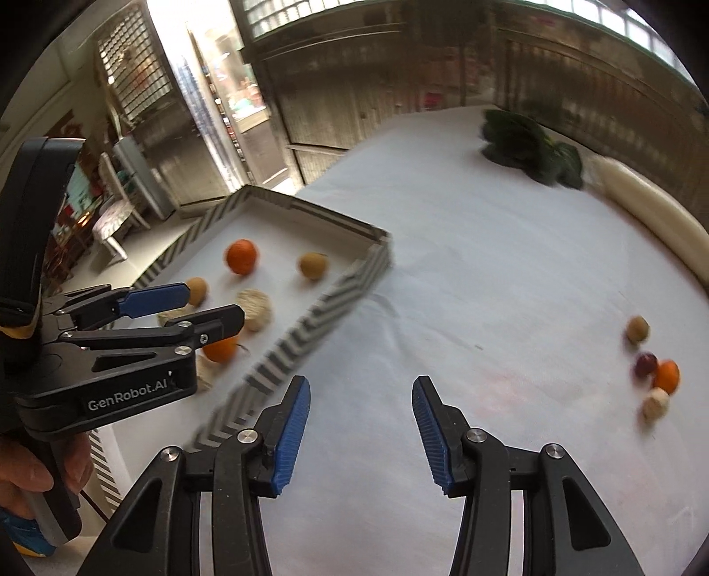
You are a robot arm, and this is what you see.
Is the spot at pixel (343,505) less than 57 millimetres from the camera? Reply YES or NO.
NO

Tell me how far into the scene the spot at pixel (171,169) sits, measured from the camera.
About 1579 millimetres

How much depth separates the spot at pixel (270,339) from the spot at pixel (382,161)?
About 129 millimetres

What's the range from the camera to the spot at pixel (531,122)?
About 238 millimetres

please estimate depth for the spot at pixel (278,502)
About 141 millimetres

